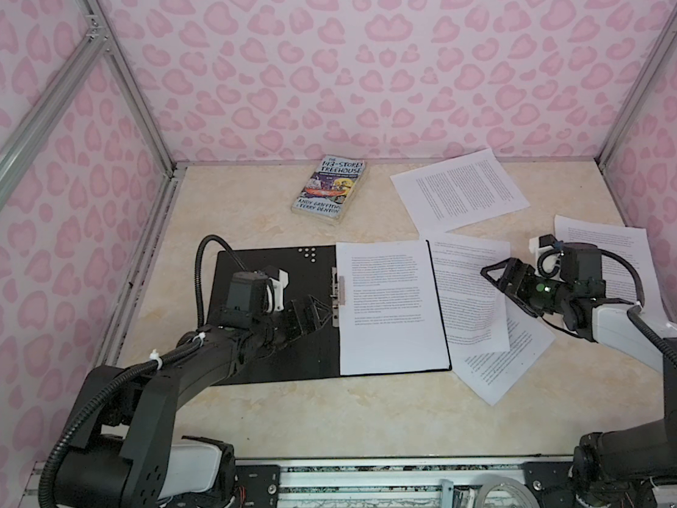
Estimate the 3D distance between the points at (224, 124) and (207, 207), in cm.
21.6
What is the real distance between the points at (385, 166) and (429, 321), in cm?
45.0
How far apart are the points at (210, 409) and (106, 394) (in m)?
0.46
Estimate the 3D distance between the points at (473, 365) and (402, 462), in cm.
21.8
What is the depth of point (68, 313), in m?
0.88
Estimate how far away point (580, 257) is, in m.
0.73
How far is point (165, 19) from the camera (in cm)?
96.4
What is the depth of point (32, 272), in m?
0.78
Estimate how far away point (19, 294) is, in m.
0.76
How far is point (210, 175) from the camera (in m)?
1.22
